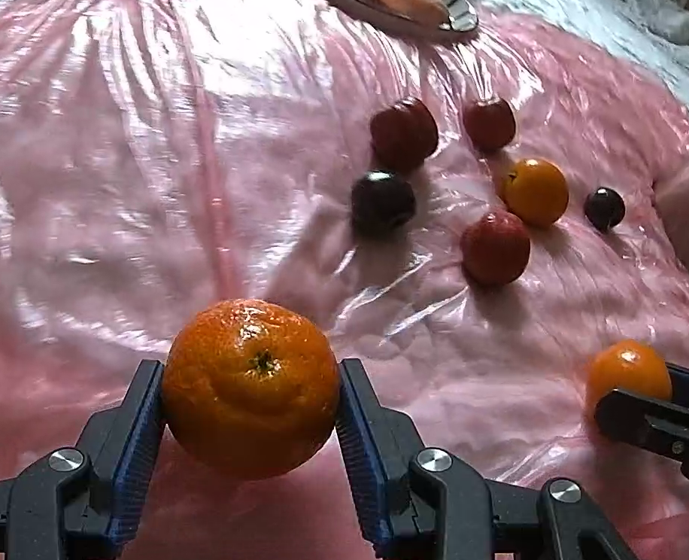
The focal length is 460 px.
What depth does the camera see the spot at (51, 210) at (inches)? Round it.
I'd say 5 inches.
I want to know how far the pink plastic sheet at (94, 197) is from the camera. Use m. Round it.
Depth: 0.15 meters.
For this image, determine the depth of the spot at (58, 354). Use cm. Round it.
It's 12 centimeters away.
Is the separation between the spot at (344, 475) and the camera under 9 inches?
yes
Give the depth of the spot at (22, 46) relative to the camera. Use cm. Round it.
17 centimeters, roughly.
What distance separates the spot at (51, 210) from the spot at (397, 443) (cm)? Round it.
Straight line: 14 centimeters.
